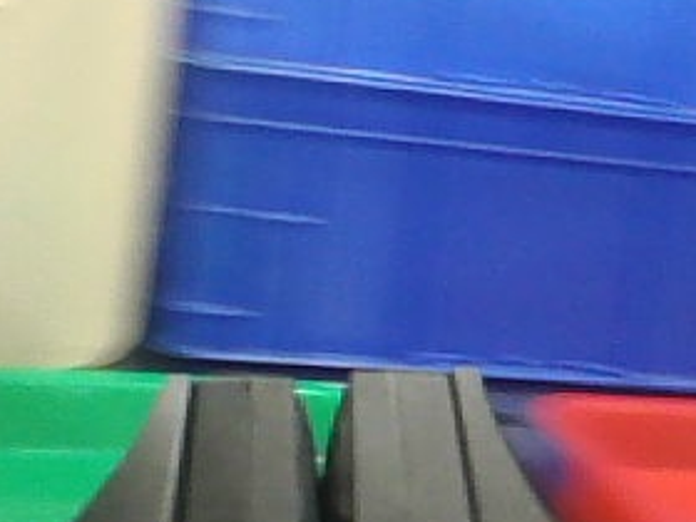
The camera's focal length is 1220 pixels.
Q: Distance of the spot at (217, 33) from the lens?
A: Approx. 611 mm.
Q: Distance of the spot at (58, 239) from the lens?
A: Approx. 589 mm.
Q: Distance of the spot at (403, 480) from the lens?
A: Approx. 95 mm.
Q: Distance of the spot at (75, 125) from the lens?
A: Approx. 573 mm.
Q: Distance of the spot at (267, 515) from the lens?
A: Approx. 91 mm.
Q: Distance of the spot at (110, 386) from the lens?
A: Approx. 541 mm.
